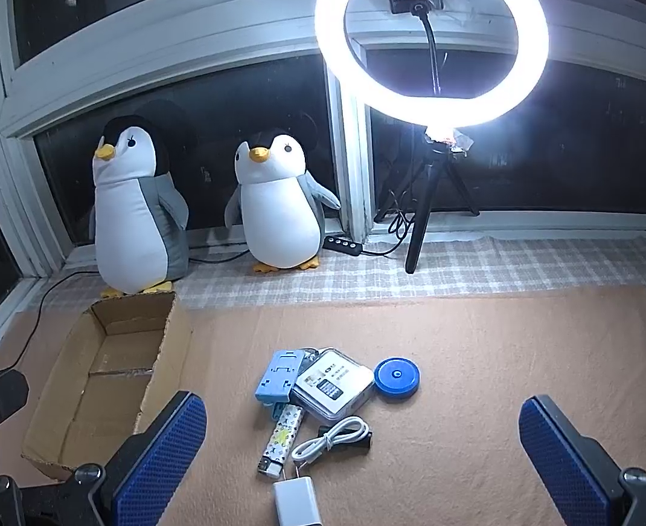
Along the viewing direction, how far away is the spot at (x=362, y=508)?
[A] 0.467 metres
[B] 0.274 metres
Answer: B
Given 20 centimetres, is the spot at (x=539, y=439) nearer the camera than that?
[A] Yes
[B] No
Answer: A
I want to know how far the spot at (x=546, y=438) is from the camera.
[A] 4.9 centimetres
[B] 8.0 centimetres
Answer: B
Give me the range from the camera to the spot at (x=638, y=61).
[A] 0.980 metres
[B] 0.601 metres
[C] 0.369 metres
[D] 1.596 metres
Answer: C
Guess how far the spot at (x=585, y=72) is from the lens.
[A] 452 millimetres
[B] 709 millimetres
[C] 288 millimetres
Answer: A
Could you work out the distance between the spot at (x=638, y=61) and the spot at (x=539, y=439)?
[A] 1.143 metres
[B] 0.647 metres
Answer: B
